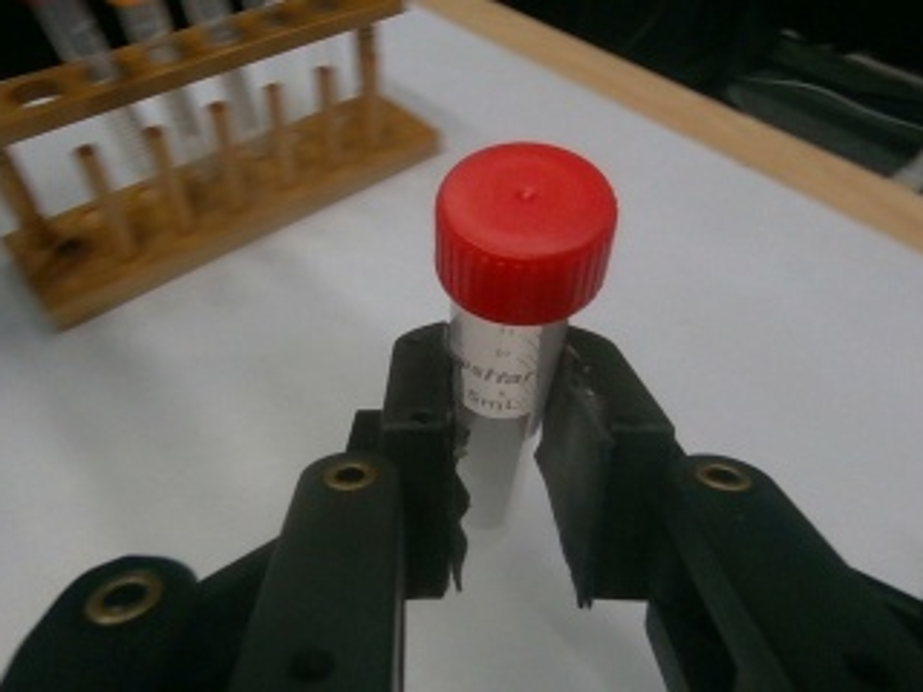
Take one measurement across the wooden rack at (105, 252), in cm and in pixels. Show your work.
Physical span ≈ 20.1 cm
Edges: (11, 211), (388, 100)
Span in pixels = √((388 - 11)² + (211 - 100)²) = 393 px
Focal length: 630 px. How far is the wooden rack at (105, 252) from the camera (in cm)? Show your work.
Distance = focal length · physical span / span in pixels = 630 · 20.1 / 393 = 32.2 cm
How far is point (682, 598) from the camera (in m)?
0.07
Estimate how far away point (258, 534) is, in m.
0.23
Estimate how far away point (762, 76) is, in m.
1.78
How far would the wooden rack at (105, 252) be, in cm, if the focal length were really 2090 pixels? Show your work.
Distance = focal length · physical span / span in pixels = 2090 · 20.1 / 393 = 106.9 cm
